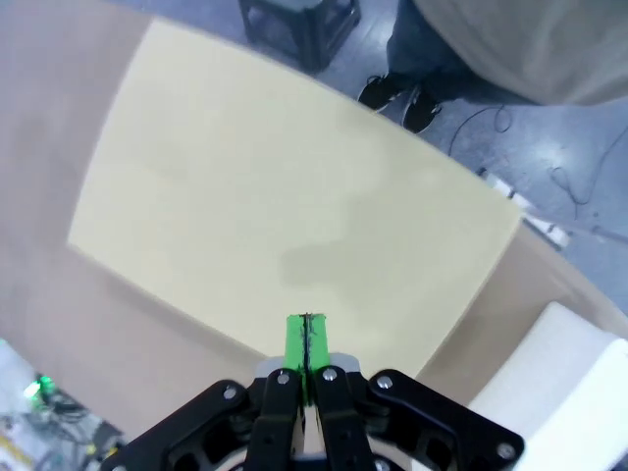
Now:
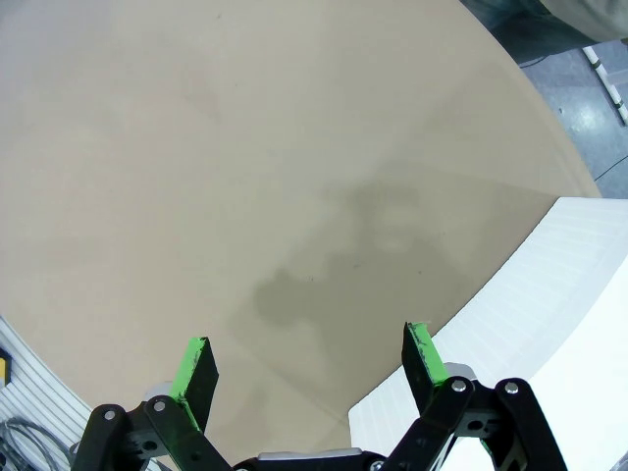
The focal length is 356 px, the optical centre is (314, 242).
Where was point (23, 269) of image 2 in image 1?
hidden
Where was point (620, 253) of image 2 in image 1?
[572, 389]
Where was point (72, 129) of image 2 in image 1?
[174, 344]
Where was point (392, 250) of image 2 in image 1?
[425, 377]
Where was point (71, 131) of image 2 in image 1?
[174, 346]
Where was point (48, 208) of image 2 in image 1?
[175, 393]
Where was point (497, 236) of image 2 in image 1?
[500, 347]
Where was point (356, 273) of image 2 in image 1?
hidden
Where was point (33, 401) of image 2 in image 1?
out of view
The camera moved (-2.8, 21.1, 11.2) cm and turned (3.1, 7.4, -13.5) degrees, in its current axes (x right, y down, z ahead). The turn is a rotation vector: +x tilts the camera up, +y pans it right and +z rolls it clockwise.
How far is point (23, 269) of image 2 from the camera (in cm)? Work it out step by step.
Match in image 1: hidden, so can't triangulate
Depth by eye ~ 29.7 cm
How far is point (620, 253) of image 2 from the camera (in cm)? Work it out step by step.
Match in image 1: (572, 389)
Lens distortion: too large to triangulate
Depth by eye ~ 18.0 cm
